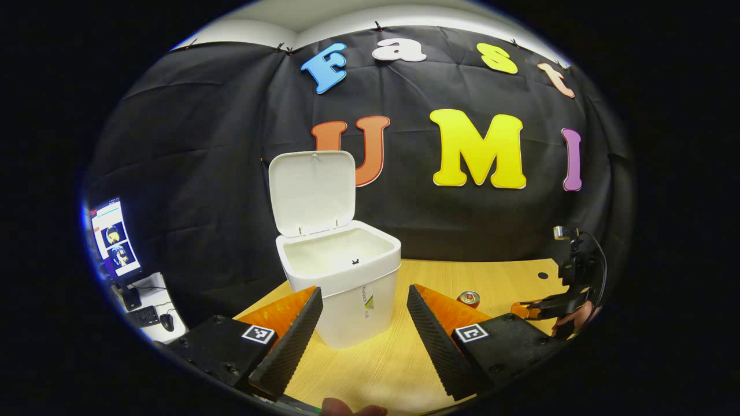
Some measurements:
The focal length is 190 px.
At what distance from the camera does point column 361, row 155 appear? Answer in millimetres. It's roughly 627 mm from the lens.
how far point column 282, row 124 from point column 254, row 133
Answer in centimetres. They're about 14.6 cm apart.
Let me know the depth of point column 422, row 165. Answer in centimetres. 56.8 cm from the camera.
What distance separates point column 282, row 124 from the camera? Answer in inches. 25.7 in from the camera.
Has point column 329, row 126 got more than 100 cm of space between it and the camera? No.
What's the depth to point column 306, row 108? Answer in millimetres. Estimated at 640 mm.
